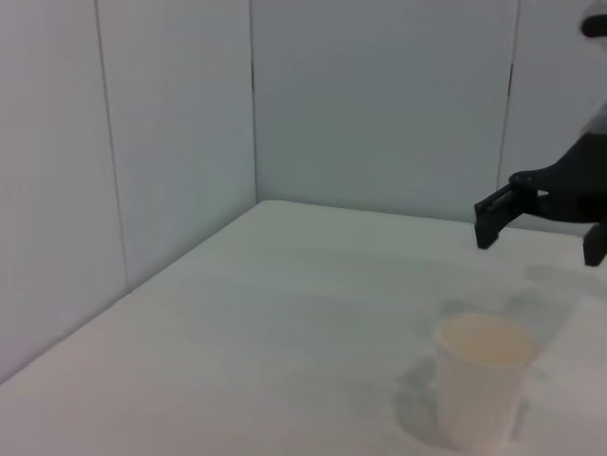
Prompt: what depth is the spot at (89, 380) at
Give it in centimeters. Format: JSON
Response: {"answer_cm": 50.1}

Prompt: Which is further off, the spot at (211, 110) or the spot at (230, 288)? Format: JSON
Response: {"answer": "spot at (211, 110)"}

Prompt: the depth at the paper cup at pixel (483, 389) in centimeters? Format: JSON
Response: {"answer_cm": 39.3}

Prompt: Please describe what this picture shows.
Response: A pale cup stands on a white surface enclosed by light-coloured panels, with parts of a black gripper visible at the right edge.

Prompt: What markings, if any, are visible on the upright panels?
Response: The panels are plain apart from thin, roughly vertical seam lines.

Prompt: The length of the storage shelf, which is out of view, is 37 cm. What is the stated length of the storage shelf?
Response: The stated length of the storage shelf is 37 cm.

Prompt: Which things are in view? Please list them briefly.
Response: A cup, a white surface, pale wall panels and black gripper parts.

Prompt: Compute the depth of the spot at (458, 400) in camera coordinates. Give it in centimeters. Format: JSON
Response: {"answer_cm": 40.9}

